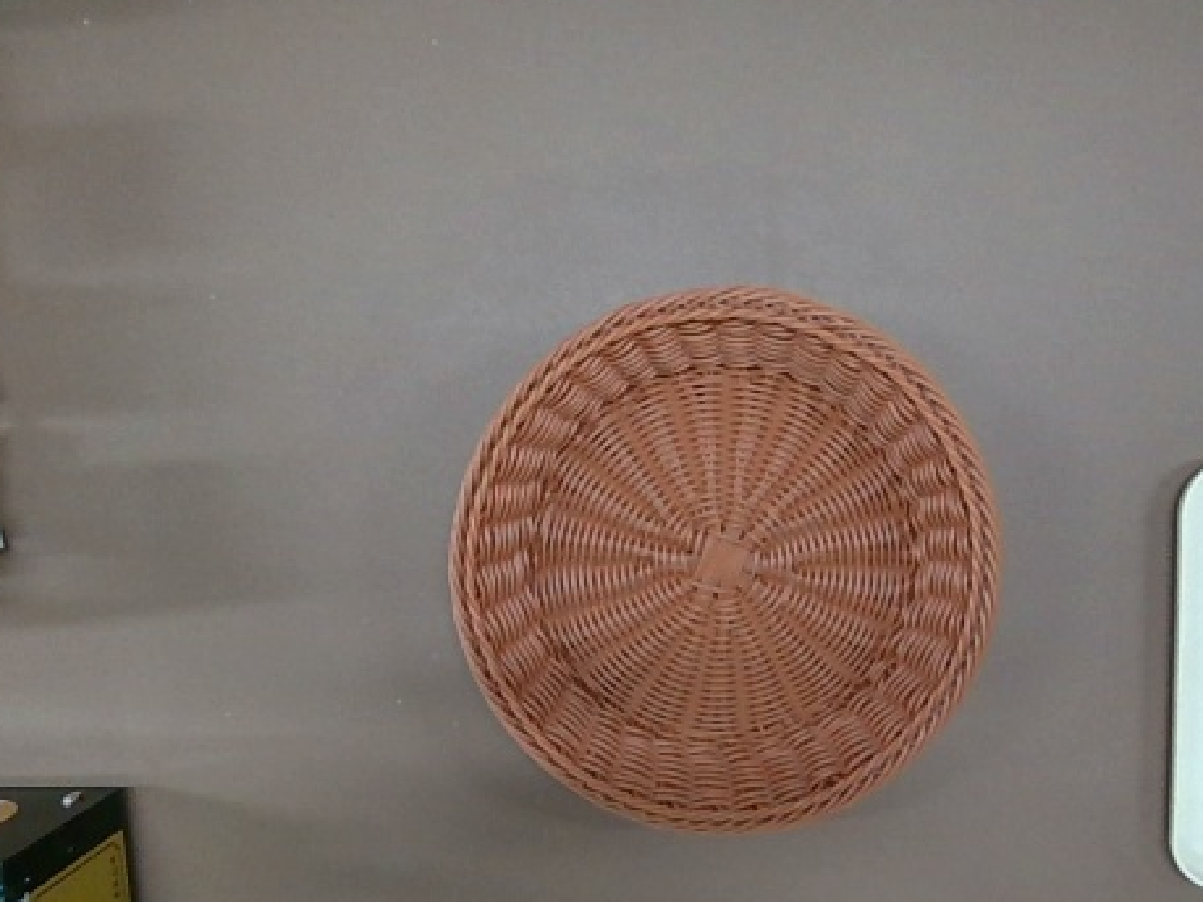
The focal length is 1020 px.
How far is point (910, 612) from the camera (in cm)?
58.2
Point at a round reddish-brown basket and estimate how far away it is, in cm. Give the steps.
Position in the image: (729, 525)
Opposite edges: (452, 559), (997, 559)
Apparent size = 997 - 452 = 545 px
Actual size ≈ 29.0 cm
Depth = focal length × actual size / apparent size = 1020 × 29.0 / 545 = 54.3 cm
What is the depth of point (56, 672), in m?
0.608
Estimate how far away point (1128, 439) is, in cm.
58.8
